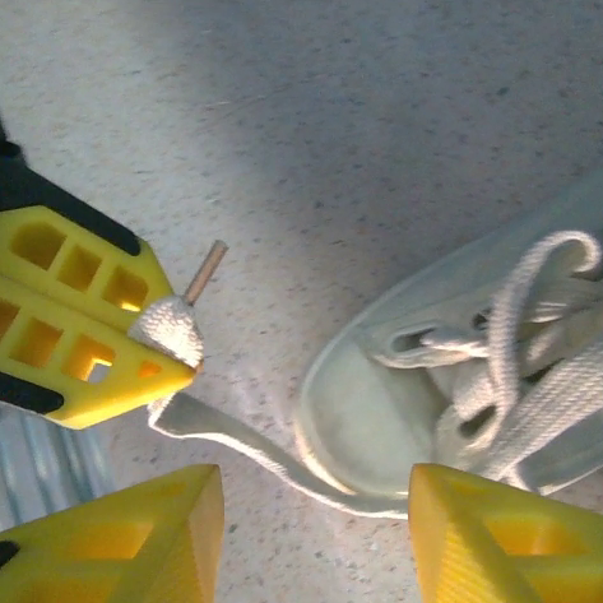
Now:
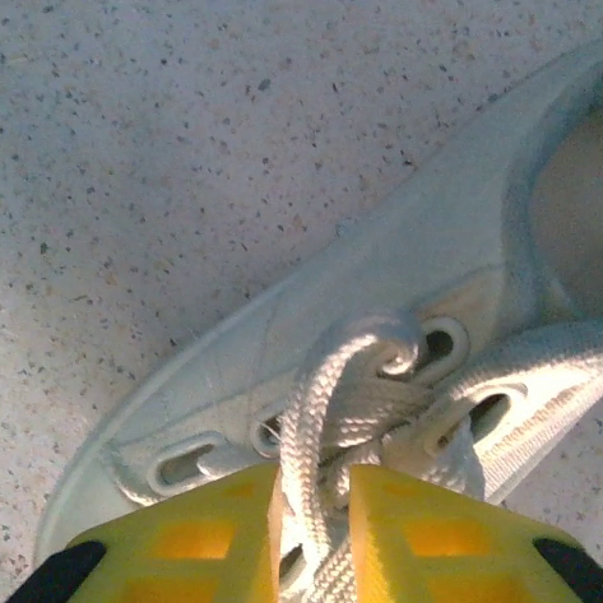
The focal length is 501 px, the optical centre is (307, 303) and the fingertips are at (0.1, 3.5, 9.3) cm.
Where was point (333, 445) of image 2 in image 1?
[529, 321]
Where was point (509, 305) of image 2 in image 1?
out of view
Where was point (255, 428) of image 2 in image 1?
[468, 318]
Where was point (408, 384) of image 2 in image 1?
[594, 282]
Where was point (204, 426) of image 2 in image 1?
[431, 316]
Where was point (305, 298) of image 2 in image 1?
[515, 236]
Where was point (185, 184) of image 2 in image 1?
[428, 165]
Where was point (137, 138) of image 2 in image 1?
[396, 130]
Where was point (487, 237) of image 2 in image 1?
out of view
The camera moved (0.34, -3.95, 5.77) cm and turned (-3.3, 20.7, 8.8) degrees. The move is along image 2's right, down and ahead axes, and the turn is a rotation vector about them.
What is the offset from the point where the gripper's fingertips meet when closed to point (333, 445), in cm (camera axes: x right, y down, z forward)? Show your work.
In image 1: (529, 321)
Lens distortion: small
Without the rotation = (529, 321) rotated by (3.3, -20.7, -8.8) degrees = (334, 274)
Parallax in y = 274 - 445 = -171 px
Pixels from centre = 274 - 303 = -29 px
Depth = (focal length · move down - pixels from centre · move ahead) / parallax = (501 · (-3.95) - (-29) · 5.77) / (-171) = (-1978.95 - (-167.33)) / (-171) = -1811.62 / (-171) = 10.6 cm
Right of the camera = (x - centre x) · depth / focal length = (333 - 307) · 10.6 / 501 = 0.6 cm
Down from the camera = (y - centre y) · depth / focal length = (445 - 303) · 10.6 / 501 = 3.0 cm
From the fingertips = (right, down, depth) - fingertips = (0.6, 3.0, 10.6) - (0.1, 3.5, 9.3) = (0.5, -0.5, 1.3) cm
Is that point where the fingertips would close? maybe
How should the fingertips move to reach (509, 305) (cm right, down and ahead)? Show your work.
In image 1: out of view, so can't triangulate
Estimated depth ≈ 9.3 cm
Right of the camera = (x - centre x) · depth / focal length = (509 - 307) · 9.3 / 501 = 3.7 cm
Down from the camera = (y - centre y) · depth / focal length = (305 - 303) · 9.3 / 501 = 0.0 cm
From the fingertips = (right, down, depth) - fingertips = (3.7, 0.0, 9.3) - (0.1, 3.5, 9.3) = (3.6, -3.5, 0.0) cm
Is that point where the fingertips would close? no
